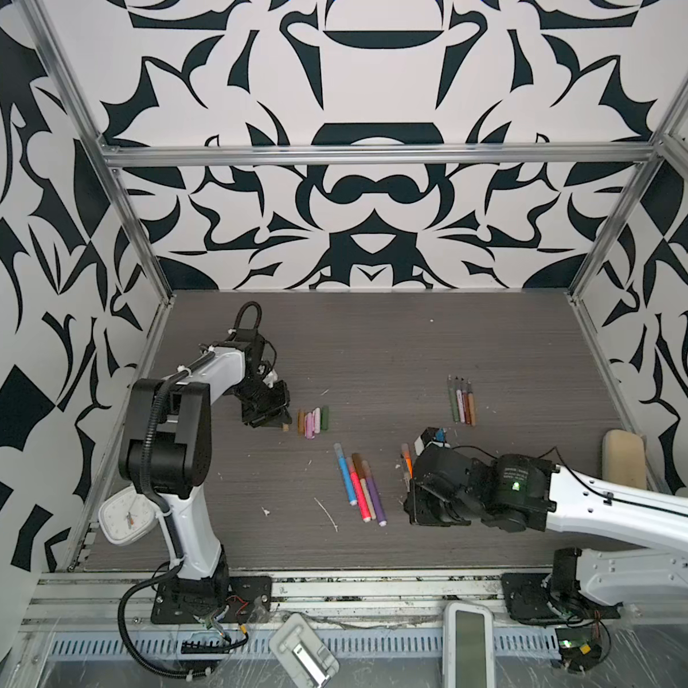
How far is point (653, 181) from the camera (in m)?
0.98
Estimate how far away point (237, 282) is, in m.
1.26
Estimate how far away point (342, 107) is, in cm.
89.2
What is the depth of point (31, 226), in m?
0.76
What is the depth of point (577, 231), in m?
1.13
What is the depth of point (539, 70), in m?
0.83
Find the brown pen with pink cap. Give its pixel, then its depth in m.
(466, 393), 1.015 m
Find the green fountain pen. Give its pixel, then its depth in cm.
(452, 392), 101.8 cm
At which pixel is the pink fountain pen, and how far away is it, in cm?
(458, 394), 101.0 cm
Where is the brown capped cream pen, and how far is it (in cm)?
(357, 460), 90.8 cm
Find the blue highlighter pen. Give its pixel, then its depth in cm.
(337, 446), 93.1 cm
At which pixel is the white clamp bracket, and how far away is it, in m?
(295, 647), 0.688 m
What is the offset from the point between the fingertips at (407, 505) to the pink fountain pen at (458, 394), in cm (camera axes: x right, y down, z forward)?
15.3, -15.4, 27.0
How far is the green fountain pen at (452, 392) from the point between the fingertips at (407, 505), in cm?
34.8
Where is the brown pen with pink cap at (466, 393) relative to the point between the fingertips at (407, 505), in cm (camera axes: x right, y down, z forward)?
17.2, -15.5, 27.5
